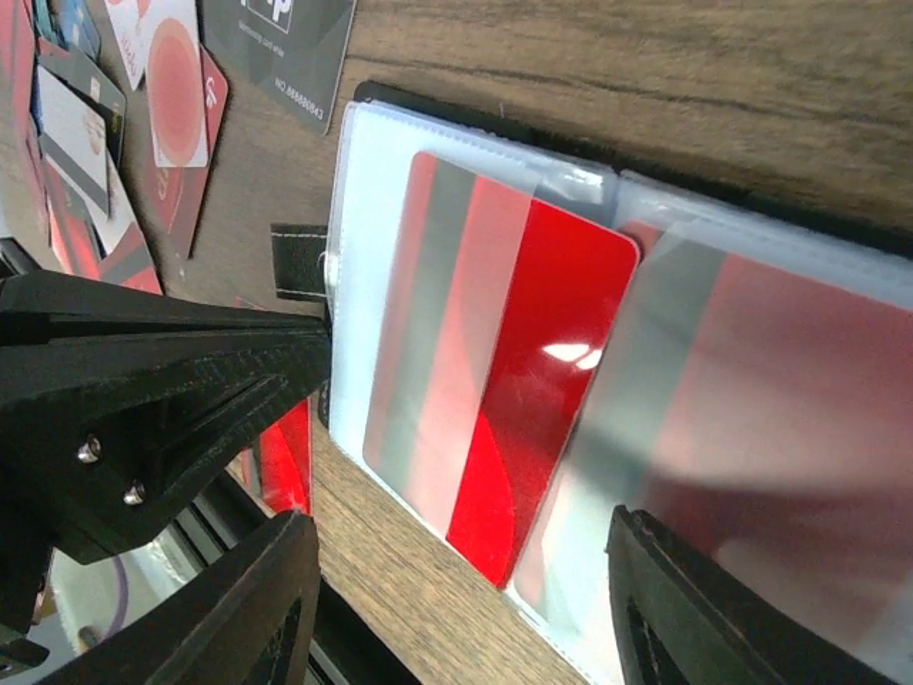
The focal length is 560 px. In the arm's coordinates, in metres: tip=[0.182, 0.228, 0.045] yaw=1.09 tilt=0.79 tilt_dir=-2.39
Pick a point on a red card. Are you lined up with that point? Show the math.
Red card: at (176, 189)
Where the gripper would land if lowered straight down: (539, 499)
Gap right in the image ≈ -0.194 m
Gap up in the image ≈ 0.071 m
Image right, in the arm's axes = (cos(yaw), sin(yaw)) = (cos(1.09), sin(1.09)) = (0.462, 0.887)
Image up, in the arm's axes = (-sin(yaw), cos(yaw)) = (-0.887, 0.462)
Move = gap right × image right + gap up × image up = -0.194 × (0.462, 0.887) + 0.071 × (-0.887, 0.462) = (-0.153, -0.139) m
Target = tip + move = (0.182, 0.228) + (-0.153, -0.139) = (0.029, 0.089) m
Distance to move = √((-0.153)² + (-0.139)²) = 0.207 m
Lined up (within 0.02 m)? 0.207 ≥ 0.02, so no
